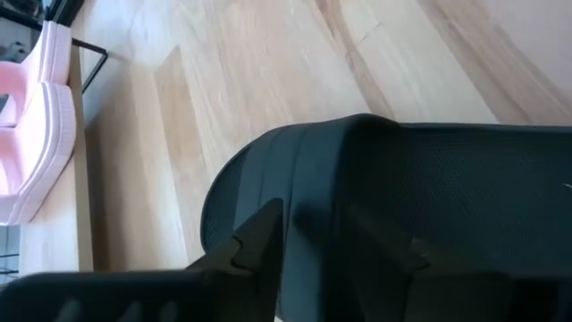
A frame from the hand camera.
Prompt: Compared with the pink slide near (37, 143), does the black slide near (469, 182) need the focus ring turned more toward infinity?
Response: no

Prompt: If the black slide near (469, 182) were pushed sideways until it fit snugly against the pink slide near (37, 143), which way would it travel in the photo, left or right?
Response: left

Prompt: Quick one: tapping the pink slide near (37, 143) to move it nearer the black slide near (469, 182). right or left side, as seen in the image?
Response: left

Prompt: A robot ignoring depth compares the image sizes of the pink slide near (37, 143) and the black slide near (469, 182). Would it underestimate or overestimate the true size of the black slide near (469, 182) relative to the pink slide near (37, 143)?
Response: overestimate

